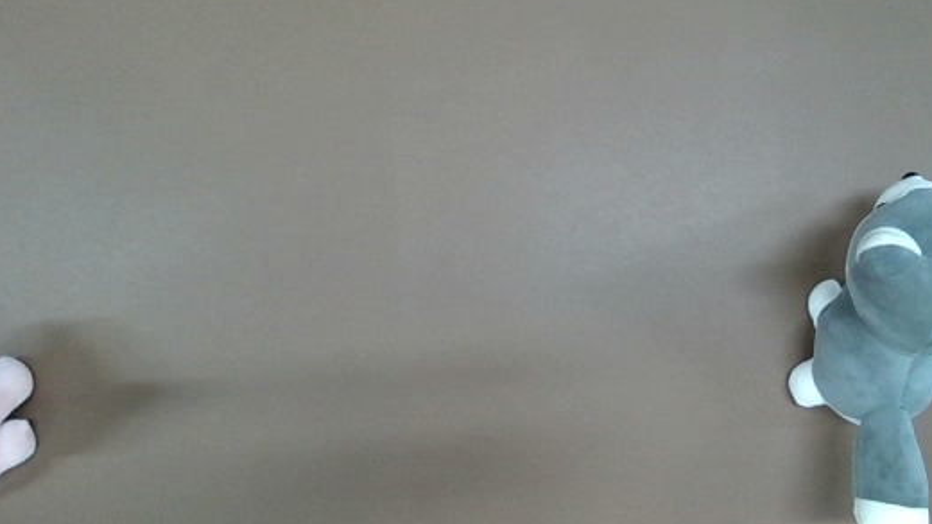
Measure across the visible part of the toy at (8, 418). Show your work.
Real size ≈ 9.5 cm
Edges: (8, 358), (8, 469)
Size in pixels = 469 - 358 = 111 px
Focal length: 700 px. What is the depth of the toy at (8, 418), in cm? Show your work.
Distance = focal length * real size / size in pixels = 700 * 9.5 / 111 = 59.9 cm
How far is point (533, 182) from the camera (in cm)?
60.7
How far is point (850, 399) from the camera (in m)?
0.555
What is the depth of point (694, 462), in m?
0.621
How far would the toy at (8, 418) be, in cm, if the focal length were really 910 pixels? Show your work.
Distance = focal length * real size / size in pixels = 910 * 9.5 / 111 = 77.9 cm
